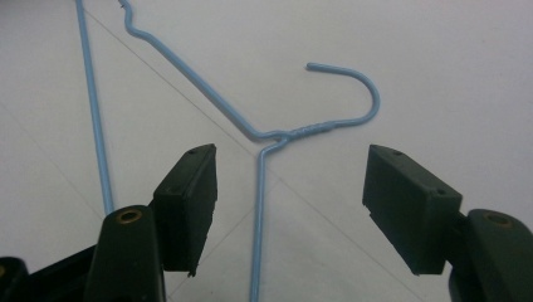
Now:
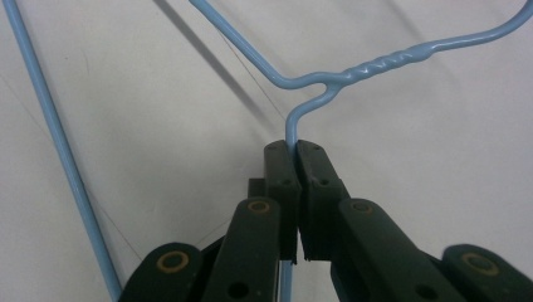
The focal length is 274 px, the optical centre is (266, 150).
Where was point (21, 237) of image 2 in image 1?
hidden
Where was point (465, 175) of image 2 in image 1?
hidden
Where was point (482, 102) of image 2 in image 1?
[395, 121]
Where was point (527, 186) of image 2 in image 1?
[452, 172]
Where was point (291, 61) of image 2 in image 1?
[251, 119]
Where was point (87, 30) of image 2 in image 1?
[112, 126]
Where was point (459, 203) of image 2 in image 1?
hidden
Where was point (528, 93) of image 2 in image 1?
[426, 109]
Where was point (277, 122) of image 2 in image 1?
[249, 161]
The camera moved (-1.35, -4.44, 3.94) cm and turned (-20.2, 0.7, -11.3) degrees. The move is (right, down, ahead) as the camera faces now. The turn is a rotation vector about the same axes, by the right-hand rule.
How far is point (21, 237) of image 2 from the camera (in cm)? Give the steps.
Same point in image 1: hidden, so can't triangulate
Depth by eye ≈ 12.0 cm
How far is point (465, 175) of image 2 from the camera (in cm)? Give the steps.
Same point in image 1: hidden, so can't triangulate
Depth by eye ≈ 14.1 cm
